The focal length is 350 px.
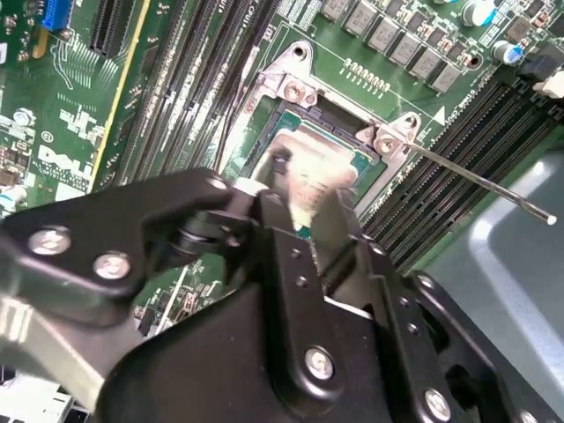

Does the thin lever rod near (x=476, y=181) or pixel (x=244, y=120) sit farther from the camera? Pixel (x=244, y=120), I'd say.
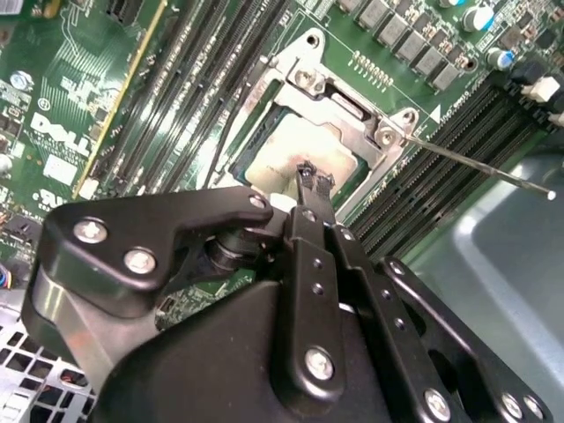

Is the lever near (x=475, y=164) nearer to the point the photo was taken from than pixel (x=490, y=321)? Yes.
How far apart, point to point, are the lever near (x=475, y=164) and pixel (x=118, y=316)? Straight line: 0.118 metres.
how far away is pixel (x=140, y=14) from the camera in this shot 0.136 metres or so.
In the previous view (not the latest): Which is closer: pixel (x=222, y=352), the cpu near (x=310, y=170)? I'd say pixel (x=222, y=352).
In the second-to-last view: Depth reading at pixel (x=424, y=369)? Maybe 0.075 metres.
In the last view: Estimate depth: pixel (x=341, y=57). It's 0.146 metres away.
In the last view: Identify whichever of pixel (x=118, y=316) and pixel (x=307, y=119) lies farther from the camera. The farther one is pixel (x=307, y=119).
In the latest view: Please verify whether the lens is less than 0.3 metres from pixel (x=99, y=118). Yes.
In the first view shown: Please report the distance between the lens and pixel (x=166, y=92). Maybe 0.144 metres.
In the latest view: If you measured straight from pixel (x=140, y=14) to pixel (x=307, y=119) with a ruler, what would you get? Approximately 0.079 metres.
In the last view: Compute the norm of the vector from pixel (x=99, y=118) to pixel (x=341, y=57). roughly 0.110 metres
